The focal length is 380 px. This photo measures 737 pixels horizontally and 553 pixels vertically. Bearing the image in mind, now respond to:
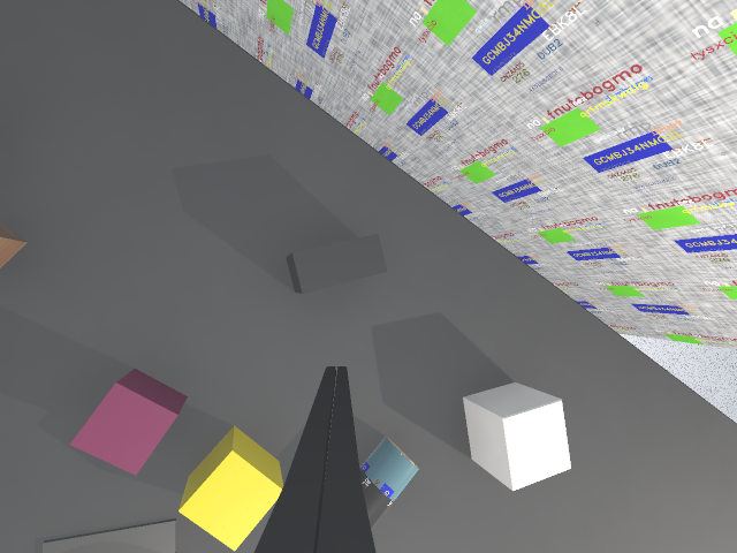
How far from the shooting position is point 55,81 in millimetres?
240

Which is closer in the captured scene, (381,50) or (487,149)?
(381,50)

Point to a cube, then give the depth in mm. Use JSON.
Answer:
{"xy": [232, 489], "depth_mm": 227}

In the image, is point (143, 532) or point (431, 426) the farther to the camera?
point (431, 426)

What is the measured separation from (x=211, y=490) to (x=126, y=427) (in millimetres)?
60

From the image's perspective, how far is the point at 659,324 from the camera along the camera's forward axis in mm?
955

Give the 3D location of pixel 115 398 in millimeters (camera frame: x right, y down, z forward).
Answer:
(-141, 68, 213)

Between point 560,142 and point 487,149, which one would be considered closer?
point 560,142

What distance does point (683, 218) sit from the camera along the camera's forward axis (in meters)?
0.600

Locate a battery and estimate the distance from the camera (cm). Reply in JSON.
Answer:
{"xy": [385, 478], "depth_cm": 26.8}

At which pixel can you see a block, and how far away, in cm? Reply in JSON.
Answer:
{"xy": [130, 421], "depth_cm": 21.5}

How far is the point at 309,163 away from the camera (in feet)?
0.945

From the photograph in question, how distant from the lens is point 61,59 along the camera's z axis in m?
0.241

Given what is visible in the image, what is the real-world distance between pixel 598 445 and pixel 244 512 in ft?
1.073

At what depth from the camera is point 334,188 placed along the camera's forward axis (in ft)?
0.963

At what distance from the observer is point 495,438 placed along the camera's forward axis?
0.285 metres

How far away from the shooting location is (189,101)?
0.864 ft

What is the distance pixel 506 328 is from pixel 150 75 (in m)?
0.334

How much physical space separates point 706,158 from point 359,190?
0.486m

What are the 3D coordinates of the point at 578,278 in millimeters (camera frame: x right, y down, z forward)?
(529, 4, 961)
